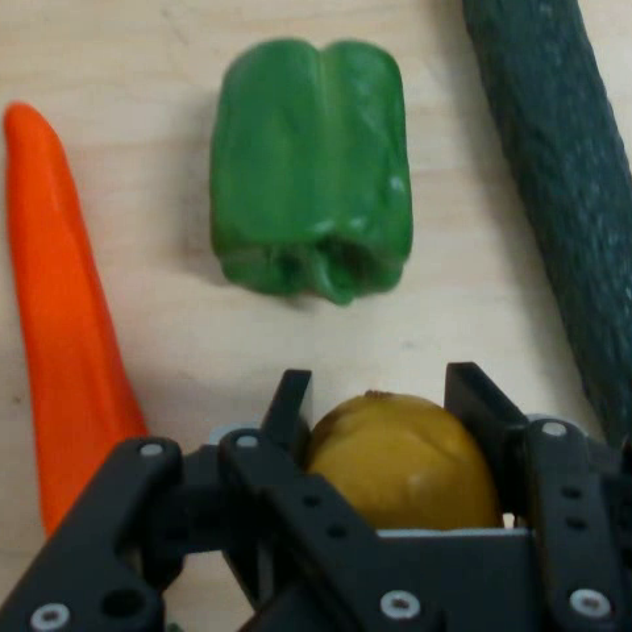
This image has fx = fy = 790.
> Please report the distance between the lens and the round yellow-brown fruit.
roughly 0.155 m
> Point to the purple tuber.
purple tuber not found
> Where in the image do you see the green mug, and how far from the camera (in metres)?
not in the image
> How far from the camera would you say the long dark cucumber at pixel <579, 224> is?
roughly 0.270 m
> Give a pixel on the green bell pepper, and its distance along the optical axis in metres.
<312, 165>, 0.246 m
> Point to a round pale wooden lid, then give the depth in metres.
not in view
